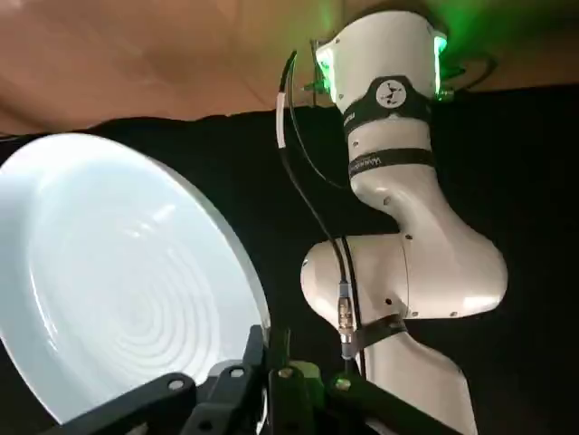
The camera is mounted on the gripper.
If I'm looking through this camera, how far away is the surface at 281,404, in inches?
Approximately 3.4 inches.
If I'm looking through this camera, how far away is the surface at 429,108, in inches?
Approximately 17.8 inches.
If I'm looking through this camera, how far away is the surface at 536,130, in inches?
Approximately 25.3 inches.
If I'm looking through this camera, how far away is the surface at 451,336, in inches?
Approximately 24.3 inches.
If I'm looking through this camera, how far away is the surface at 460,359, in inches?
Approximately 24.1 inches.
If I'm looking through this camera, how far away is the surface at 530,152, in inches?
Approximately 25.1 inches.
